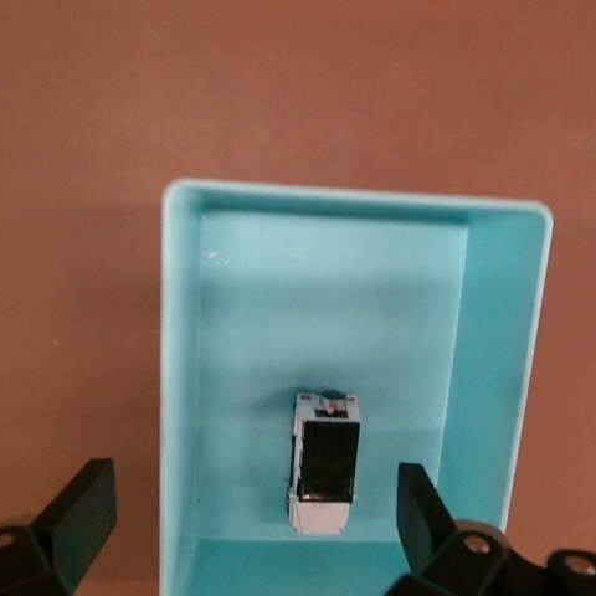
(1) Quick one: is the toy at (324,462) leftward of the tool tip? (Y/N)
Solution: N
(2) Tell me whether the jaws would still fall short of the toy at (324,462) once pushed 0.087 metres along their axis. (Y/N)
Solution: Y
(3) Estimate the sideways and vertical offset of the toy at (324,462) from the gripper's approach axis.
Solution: right 0.038 metres; down 0.089 metres
